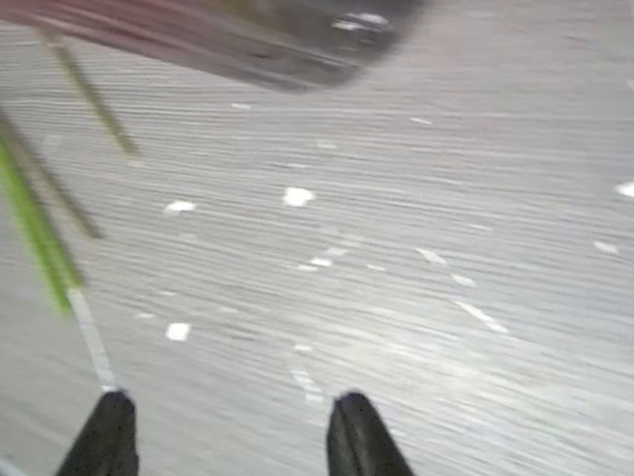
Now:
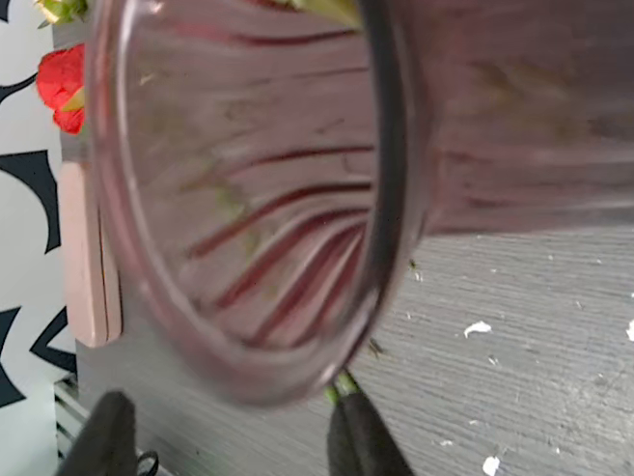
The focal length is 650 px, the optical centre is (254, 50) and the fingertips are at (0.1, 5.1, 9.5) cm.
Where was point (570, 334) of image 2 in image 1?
[248, 205]
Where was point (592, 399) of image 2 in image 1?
[257, 260]
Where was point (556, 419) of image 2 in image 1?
[229, 281]
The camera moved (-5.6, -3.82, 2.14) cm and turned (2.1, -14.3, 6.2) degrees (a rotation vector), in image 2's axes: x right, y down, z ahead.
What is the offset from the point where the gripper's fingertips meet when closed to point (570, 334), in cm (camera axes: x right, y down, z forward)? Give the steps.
Match in image 1: (248, 205)
Lens distortion: small
Corrected for the turn = (248, 205) rotated by (-2.1, 14.3, -6.2) degrees = (433, 227)
Shift in x = 433 - 570 = -137 px
Pixels from centre = 433 - 254 = 179 px
Depth = (focal length · move right - pixels from centre · move ahead) / shift = (650 · (-5.6) - 179 · 2.14) / (-137) = (-3640 - 383.06) / (-137) = -4023.06 / (-137) = 29.4 cm
Right of the camera ≈ 14.3 cm
Down from the camera ≈ 12.0 cm
Offset = (right, down, depth) - fingertips = (14.3, 12.0, 29.4) - (0.1, 5.1, 9.5) = (14.2, 6.9, 19.9) cm
If I closed now, would that point be between the fingertips? no
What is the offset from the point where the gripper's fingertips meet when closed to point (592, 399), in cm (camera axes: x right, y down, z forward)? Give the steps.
Match in image 1: (257, 260)
Lens distortion: small
Corrected for the turn = (257, 260) rotated by (-2.1, 14.3, -6.2) degrees = (449, 285)
Shift in x = 449 - 592 = -143 px
Pixels from centre = 449 - 254 = 195 px
Depth = (focal length · move right - pixels from centre · move ahead) / shift = (650 · (-5.6) - 195 · 2.14) / (-143) = (-3640 - 417.3) / (-143) = -4057.3 / (-143) = 28.4 cm
Right of the camera ≈ 14.9 cm
Down from the camera ≈ 14.3 cm
Offset = (right, down, depth) - fingertips = (14.9, 14.3, 28.4) - (0.1, 5.1, 9.5) = (14.8, 9.2, 18.9) cm
If I closed now, would that point be between the fingertips? no
